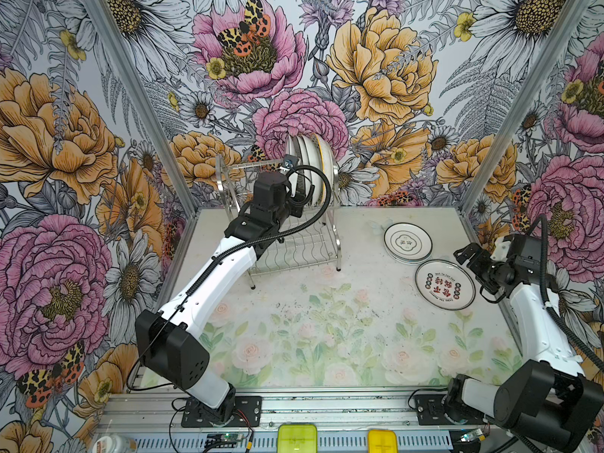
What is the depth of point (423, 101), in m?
0.93
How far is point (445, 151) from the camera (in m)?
1.08
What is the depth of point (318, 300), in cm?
96.4
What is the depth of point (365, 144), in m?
1.05
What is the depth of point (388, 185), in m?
1.19
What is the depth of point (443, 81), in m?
0.89
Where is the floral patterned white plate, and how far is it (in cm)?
(440, 281), 100.8 cm
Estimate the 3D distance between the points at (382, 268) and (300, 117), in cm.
60.0
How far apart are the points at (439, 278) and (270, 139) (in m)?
0.78
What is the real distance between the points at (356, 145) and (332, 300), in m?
0.56
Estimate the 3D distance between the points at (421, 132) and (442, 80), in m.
0.17
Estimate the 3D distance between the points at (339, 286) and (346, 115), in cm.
58.4
